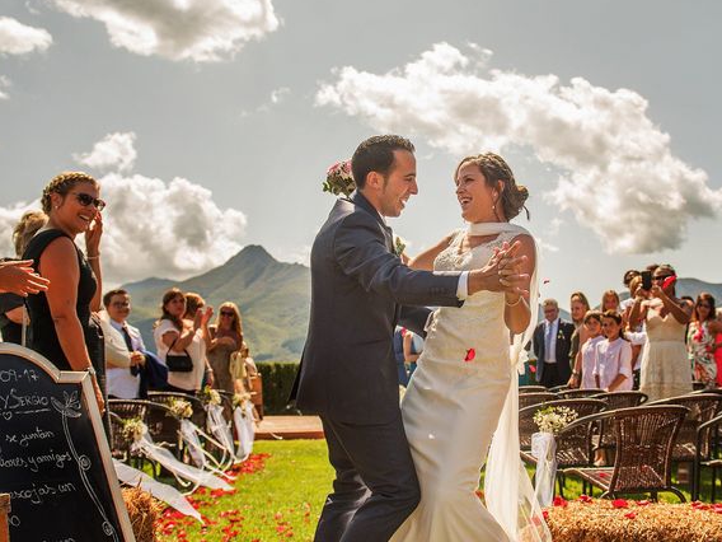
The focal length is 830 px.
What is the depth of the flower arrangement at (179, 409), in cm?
967.2
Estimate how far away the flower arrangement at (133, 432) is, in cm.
837.5
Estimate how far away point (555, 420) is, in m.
6.41
